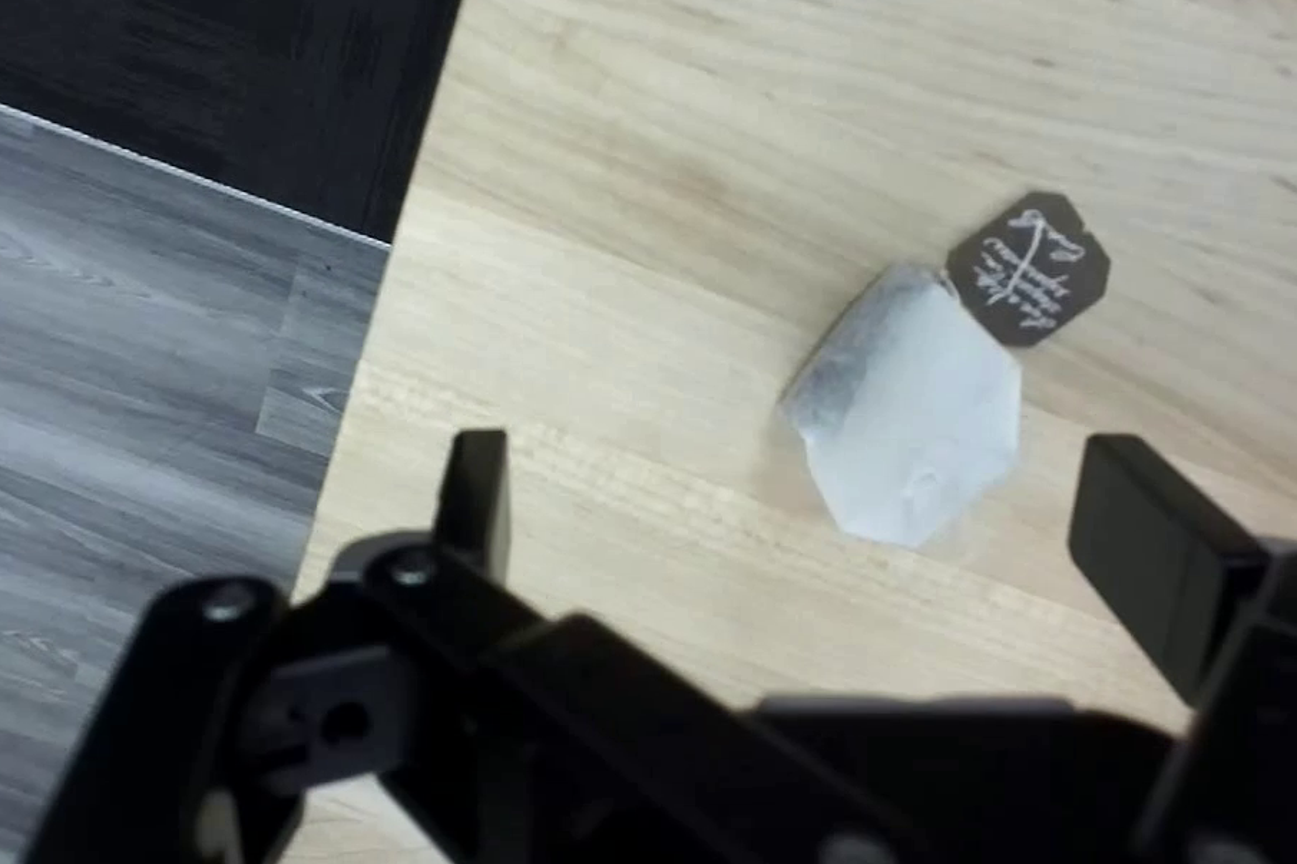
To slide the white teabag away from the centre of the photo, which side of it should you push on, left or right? Left
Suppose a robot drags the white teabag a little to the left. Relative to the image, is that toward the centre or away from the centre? Toward the centre
